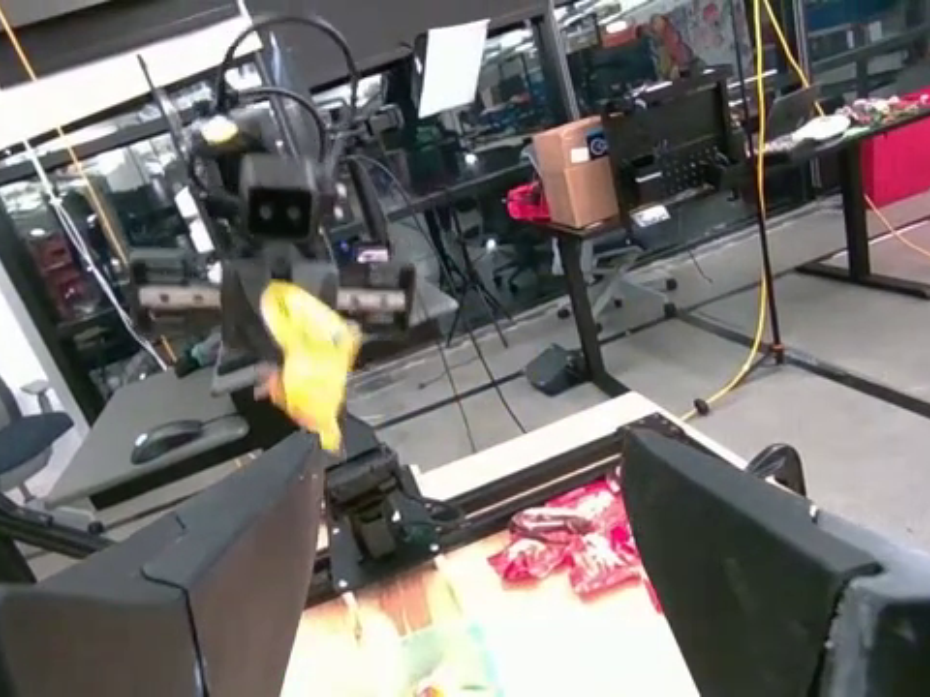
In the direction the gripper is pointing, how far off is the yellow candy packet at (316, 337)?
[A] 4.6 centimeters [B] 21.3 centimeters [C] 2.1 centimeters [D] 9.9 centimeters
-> [B] 21.3 centimeters
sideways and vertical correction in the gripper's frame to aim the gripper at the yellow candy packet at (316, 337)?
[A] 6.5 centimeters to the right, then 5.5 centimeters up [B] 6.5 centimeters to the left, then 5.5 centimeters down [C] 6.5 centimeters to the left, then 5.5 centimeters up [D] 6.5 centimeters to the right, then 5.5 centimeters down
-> [B] 6.5 centimeters to the left, then 5.5 centimeters down
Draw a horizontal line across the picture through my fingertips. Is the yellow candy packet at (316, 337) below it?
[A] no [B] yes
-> [A] no
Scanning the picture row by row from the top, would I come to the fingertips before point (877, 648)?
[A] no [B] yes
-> [B] yes
